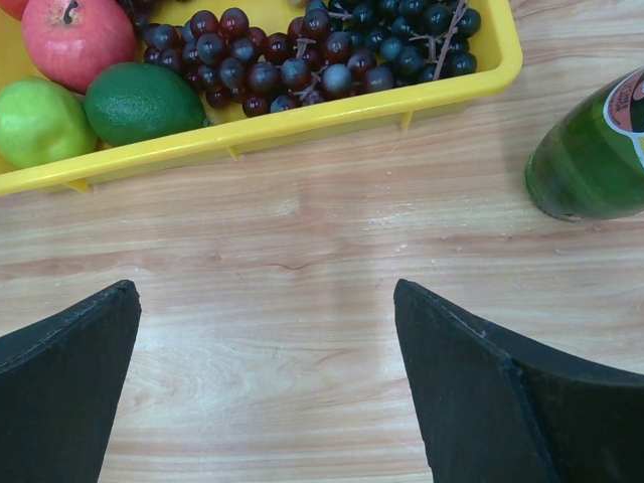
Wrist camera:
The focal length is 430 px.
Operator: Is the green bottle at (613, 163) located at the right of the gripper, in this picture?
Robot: Yes
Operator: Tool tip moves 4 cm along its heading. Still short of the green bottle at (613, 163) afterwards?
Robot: Yes
